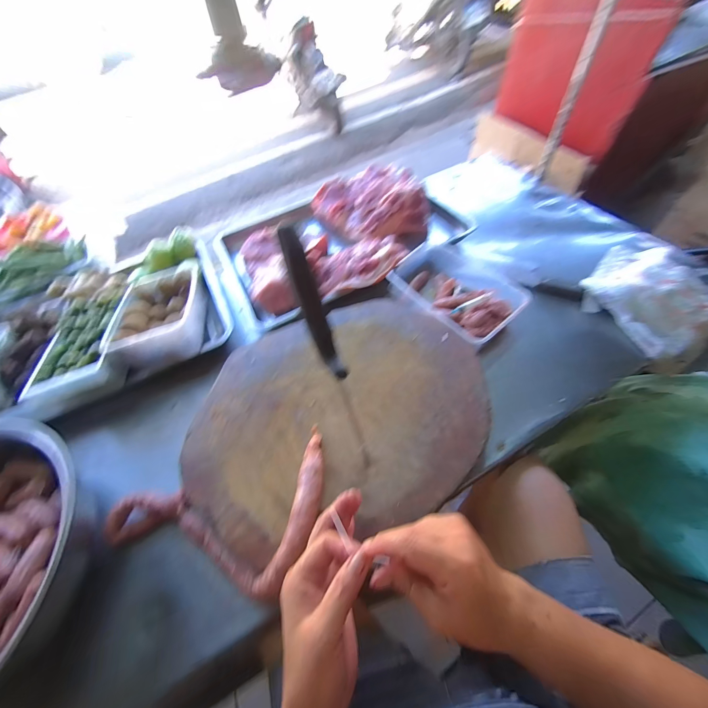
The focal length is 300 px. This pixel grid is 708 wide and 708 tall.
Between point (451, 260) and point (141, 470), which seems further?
point (451, 260)

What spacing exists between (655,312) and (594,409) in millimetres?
210

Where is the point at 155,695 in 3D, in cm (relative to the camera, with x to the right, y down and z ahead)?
(-25.0, 43.0, 38.2)

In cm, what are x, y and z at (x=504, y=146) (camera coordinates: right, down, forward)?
(72.9, -100.5, 147.2)

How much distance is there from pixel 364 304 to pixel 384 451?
284 millimetres

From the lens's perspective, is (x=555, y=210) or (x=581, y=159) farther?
(x=581, y=159)

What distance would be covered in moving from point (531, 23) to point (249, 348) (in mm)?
1824

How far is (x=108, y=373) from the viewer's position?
538mm

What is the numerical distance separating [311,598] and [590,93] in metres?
1.715

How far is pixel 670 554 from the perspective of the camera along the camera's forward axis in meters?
0.504

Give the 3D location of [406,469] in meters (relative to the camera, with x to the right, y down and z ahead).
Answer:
(0.070, 0.154, 0.406)

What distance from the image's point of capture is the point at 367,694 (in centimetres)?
42.6

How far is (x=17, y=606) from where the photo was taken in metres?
0.353

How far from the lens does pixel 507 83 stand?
4.802 feet

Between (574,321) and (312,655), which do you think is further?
(574,321)

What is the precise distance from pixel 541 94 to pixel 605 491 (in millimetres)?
1669

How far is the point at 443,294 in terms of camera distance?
628 mm

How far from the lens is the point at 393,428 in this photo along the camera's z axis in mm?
440

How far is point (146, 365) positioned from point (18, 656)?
0.388 metres

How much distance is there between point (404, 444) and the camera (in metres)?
0.427

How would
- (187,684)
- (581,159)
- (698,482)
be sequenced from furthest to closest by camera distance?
(581,159), (187,684), (698,482)

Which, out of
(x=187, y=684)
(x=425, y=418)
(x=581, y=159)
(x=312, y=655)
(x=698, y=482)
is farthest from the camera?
(x=581, y=159)

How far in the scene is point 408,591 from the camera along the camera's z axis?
0.235 meters
